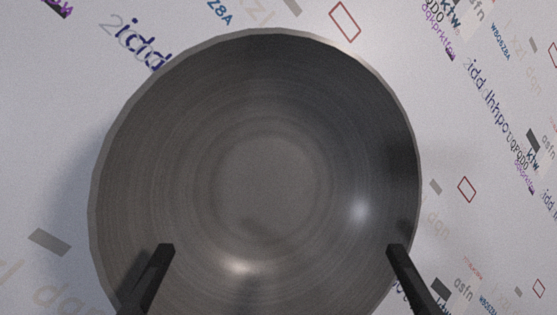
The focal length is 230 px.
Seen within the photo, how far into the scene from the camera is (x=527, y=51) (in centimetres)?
28.0

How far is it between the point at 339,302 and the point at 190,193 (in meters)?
0.13

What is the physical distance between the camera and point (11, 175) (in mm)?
130

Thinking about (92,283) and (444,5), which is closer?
(92,283)

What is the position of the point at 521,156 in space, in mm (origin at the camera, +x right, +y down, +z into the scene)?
(312, -1, 291)

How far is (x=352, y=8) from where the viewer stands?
195 mm

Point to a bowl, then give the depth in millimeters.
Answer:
(257, 180), 174 millimeters

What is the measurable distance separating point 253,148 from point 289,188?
44mm

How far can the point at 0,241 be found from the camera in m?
0.13

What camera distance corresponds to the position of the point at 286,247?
18.3 cm

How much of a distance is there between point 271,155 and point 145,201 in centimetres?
8.9

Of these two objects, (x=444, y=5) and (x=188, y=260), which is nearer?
(x=188, y=260)

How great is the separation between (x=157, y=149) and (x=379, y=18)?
0.704 ft

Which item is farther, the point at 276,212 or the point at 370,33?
the point at 370,33

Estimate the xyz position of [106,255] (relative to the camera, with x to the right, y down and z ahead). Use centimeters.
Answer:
(-7.7, 4.4, 10.2)

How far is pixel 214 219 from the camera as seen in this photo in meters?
0.16

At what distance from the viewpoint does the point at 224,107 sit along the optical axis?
149 millimetres

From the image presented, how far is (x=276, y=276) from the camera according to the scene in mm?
172
